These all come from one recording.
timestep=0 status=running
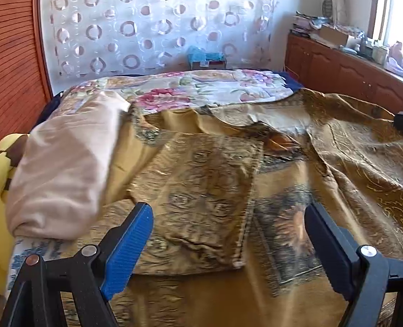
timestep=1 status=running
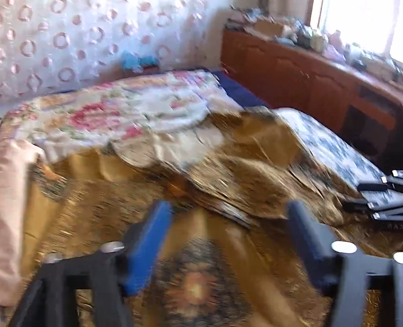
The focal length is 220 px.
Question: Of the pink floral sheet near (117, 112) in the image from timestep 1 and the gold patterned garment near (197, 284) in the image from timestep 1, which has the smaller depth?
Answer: The gold patterned garment.

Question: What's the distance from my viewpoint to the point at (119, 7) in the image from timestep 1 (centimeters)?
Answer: ~140.8 centimeters.

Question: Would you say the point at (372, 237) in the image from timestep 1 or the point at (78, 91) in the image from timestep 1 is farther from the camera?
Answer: The point at (78, 91) in the image from timestep 1.

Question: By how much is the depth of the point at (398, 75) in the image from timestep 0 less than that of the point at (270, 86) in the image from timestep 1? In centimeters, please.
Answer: 70.1 centimeters.

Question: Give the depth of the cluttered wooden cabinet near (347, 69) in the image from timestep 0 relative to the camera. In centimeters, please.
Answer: ~126.2 centimeters.

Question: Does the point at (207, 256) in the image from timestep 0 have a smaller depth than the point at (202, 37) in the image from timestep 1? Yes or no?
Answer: Yes.

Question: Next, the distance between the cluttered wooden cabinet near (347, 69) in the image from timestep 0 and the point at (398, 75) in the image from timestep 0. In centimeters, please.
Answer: ~40.8 centimeters.

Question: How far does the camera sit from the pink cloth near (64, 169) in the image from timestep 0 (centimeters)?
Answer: ~21.2 centimeters.

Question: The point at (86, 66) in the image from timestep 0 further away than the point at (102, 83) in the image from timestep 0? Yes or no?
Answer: Yes.

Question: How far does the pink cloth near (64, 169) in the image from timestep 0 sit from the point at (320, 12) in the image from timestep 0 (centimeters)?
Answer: ~254.6 centimeters.

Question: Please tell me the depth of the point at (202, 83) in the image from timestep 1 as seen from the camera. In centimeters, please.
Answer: ~124.5 centimeters.

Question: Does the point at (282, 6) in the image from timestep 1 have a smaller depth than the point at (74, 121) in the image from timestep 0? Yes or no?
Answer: No.

